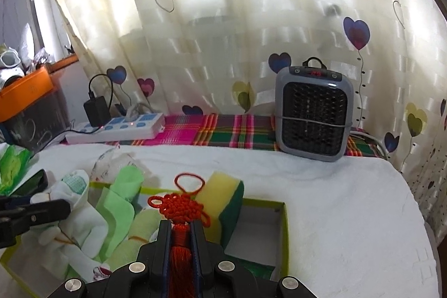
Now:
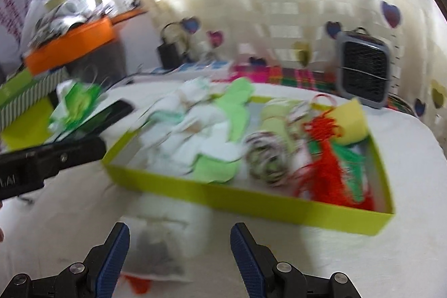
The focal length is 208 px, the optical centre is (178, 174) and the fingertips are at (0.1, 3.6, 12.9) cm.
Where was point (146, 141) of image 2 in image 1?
[39, 242]
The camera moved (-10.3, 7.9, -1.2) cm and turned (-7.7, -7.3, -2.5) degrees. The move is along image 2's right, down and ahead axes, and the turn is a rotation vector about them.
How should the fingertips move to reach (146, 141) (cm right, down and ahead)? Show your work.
Same point in image 1: (39, 242)
Lens distortion: too large to triangulate
Depth by eye ≈ 20.4 cm
Right of the camera = (x - centre x) * depth / focal length = (146 - 178) * 20.4 / 208 = -3.1 cm
Down from the camera = (y - centre y) * depth / focal length = (141 - 174) * 20.4 / 208 = -3.2 cm
Offset = (right, down, depth) - fingertips = (-3.1, -3.2, 20.4) - (0.1, 3.6, 12.9) = (-3.2, -6.8, 7.5) cm
Between the fingers? no
